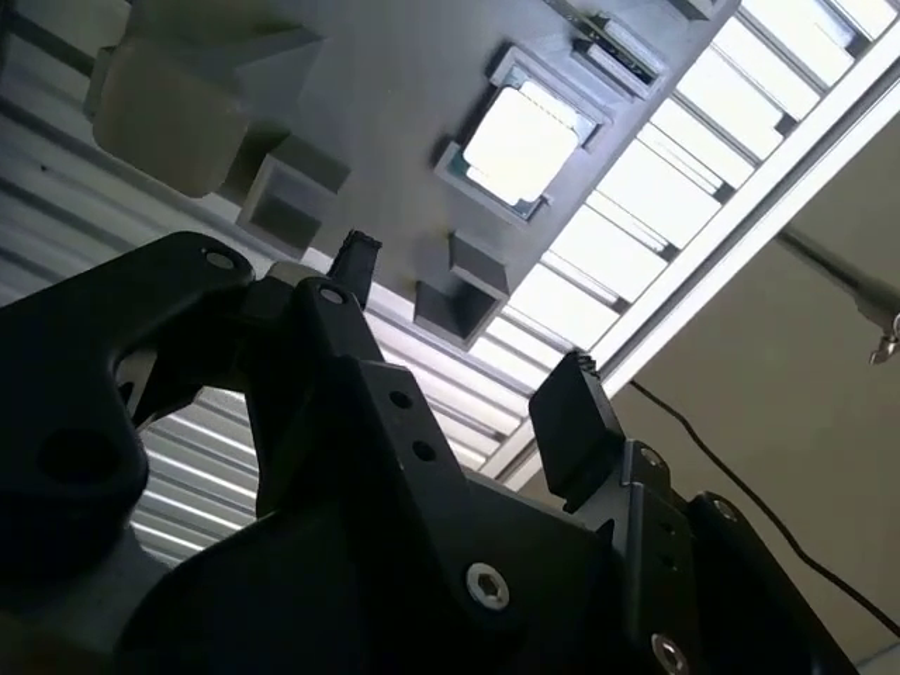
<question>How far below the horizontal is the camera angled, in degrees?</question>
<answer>Around 56°</answer>
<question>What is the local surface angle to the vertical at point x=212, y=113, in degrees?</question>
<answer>Around 78°</answer>
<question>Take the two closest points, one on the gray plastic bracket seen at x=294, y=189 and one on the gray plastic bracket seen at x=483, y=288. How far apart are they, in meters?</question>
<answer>Around 0.057 metres</answer>
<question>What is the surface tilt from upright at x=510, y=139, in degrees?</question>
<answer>Around 86°</answer>
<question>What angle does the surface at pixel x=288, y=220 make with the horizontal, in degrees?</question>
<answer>Around 88°</answer>
